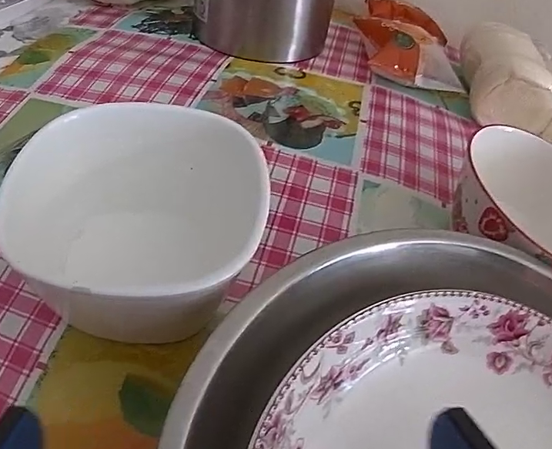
**Report the depth value at the spot at pixel (202, 255).**
0.238 meters

**Which one is closer to the lens, the spot at pixel (135, 344) or the spot at pixel (97, 246), in this image?**
The spot at pixel (135, 344)

**If I'm looking through this camera, how far away is the spot at pixel (179, 334)?**
0.196 meters

